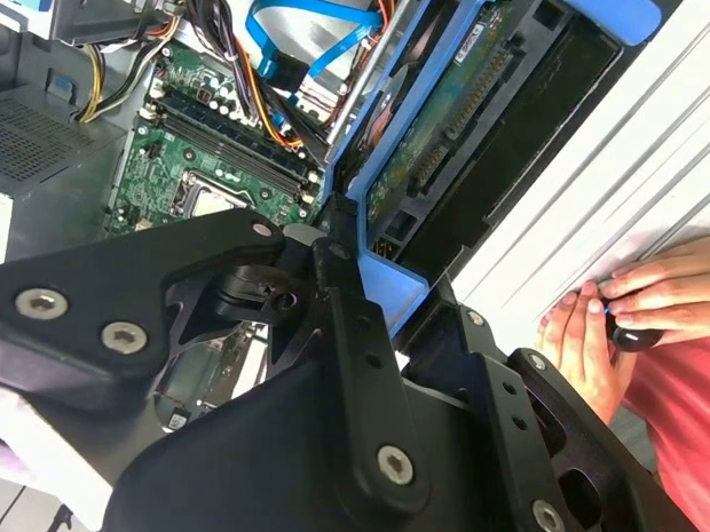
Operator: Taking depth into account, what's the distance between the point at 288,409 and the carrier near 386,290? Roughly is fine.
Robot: 0.06 m.
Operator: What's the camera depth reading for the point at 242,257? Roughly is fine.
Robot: 0.10 m.
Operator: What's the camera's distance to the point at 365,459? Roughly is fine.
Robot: 0.06 m.
